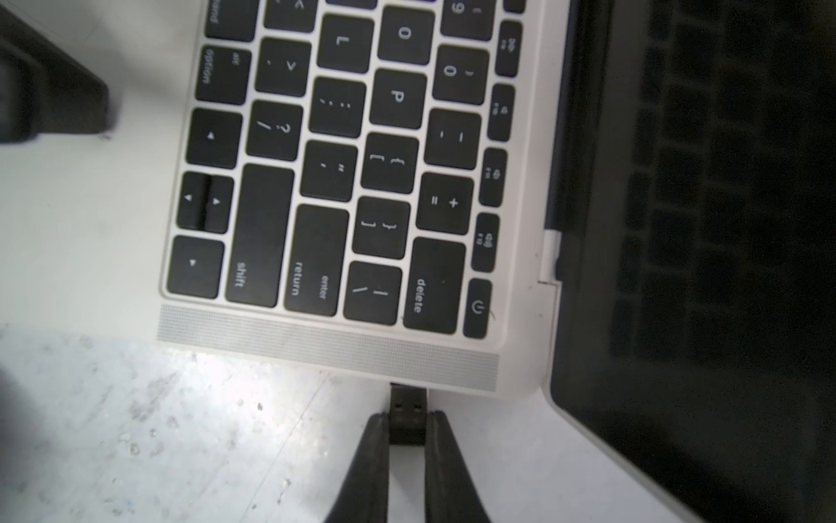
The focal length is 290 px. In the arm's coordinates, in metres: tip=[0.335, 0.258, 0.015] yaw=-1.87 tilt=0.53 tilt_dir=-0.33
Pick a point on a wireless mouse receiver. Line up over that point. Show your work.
Wireless mouse receiver: at (408, 413)
Spot straight below the gripper: (408, 428)
Gap right in the picture ≈ 0.000 m
Gap up in the picture ≈ 0.006 m
Picture right, in the arm's axes = (cos(yaw), sin(yaw)) = (cos(-1.87), sin(-1.87)) = (-0.295, -0.956)
Picture up, in the arm's axes = (-sin(yaw), cos(yaw)) = (0.956, -0.295)
Move = gap right × picture right + gap up × picture up = 0.000 × (-0.295, -0.956) + 0.006 × (0.956, -0.295) = (0.006, -0.002) m
Goal = tip + move = (0.335, 0.258) + (0.006, -0.002) = (0.341, 0.256) m
Length of the move = √(0.006² + (-0.002)²) = 0.006 m
Already lined up (within 0.02 m)? 0.006 < 0.02, so yes
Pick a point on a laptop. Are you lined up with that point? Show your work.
Laptop: at (325, 348)
Spot straight below the gripper: (408, 428)
Gap right in the picture ≈ -0.026 m
Gap up in the picture ≈ 0.026 m
Picture right, in the arm's axes = (cos(yaw), sin(yaw)) = (cos(-1.87), sin(-1.87)) = (-0.295, -0.956)
Picture up, in the arm's axes = (-sin(yaw), cos(yaw)) = (0.956, -0.295)
Move = gap right × picture right + gap up × picture up = -0.026 × (-0.295, -0.956) + 0.026 × (0.956, -0.295) = (0.033, 0.017) m
Goal = tip + move = (0.335, 0.258) + (0.033, 0.017) = (0.368, 0.275) m
Length of the move = √(0.033² + 0.017²) = 0.037 m
Lined up (within 0.02 m)? 0.037 ≥ 0.02, so no
